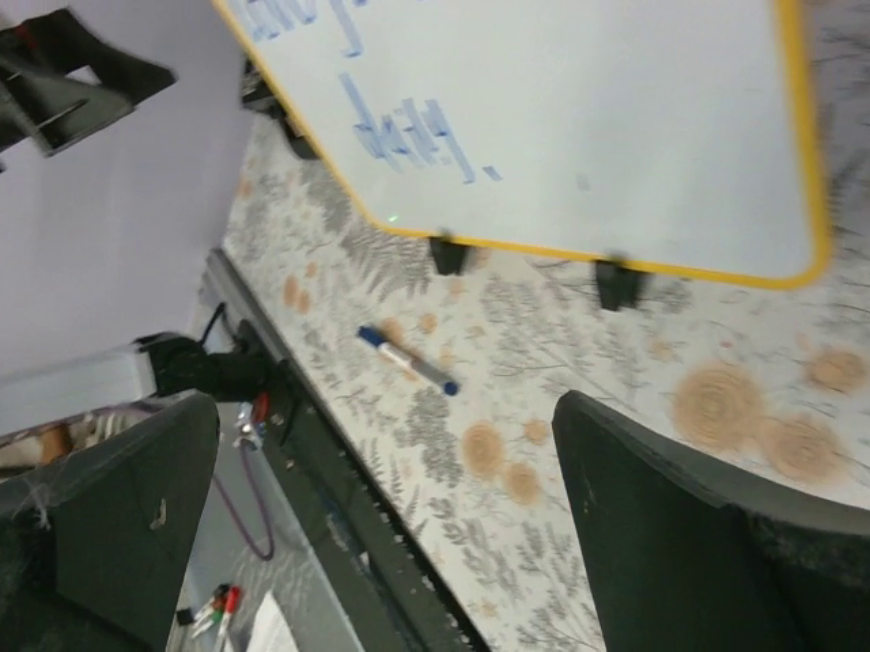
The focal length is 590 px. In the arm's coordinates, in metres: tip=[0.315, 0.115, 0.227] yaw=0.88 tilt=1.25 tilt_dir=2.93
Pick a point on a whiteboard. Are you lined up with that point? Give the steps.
Whiteboard: pixel (581, 129)
Spot straight below the gripper: (768, 405)
Offset right in the picture ≈ -0.032 m
Offset up in the picture ≈ 0.124 m
Picture right, in the arm's axes = (cos(yaw), sin(yaw)) = (cos(0.88), sin(0.88)) = (0.637, 0.771)
Picture up, in the arm's axes = (-sin(yaw), cos(yaw)) = (-0.771, 0.637)
Move = offset right * picture right + offset up * picture up = -0.032 * (0.637, 0.771) + 0.124 * (-0.771, 0.637) = (-0.116, 0.054) m
New position = tip + move = (0.315, 0.115) + (-0.116, 0.054) = (0.199, 0.169) m
Distance to move = sqrt((-0.116)^2 + 0.054^2) = 0.128 m
Lined up (within 0.02 m)? 0.128 >= 0.02, so no
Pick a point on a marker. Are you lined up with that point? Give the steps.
Marker: pixel (369, 333)
Spot straight below the gripper: (768, 405)
Offset right in the picture ≈ -0.331 m
Offset up in the picture ≈ 0.069 m
Picture right, in the arm's axes = (cos(yaw), sin(yaw)) = (cos(0.88), sin(0.88)) = (0.637, 0.771)
Picture up, in the arm's axes = (-sin(yaw), cos(yaw)) = (-0.771, 0.637)
Move = offset right * picture right + offset up * picture up = -0.331 * (0.637, 0.771) + 0.069 * (-0.771, 0.637) = (-0.264, -0.211) m
New position = tip + move = (0.315, 0.115) + (-0.264, -0.211) = (0.051, -0.096) m
Distance to move = sqrt((-0.264)^2 + (-0.211)^2) = 0.338 m
Lined up (within 0.02 m)? 0.338 >= 0.02, so no
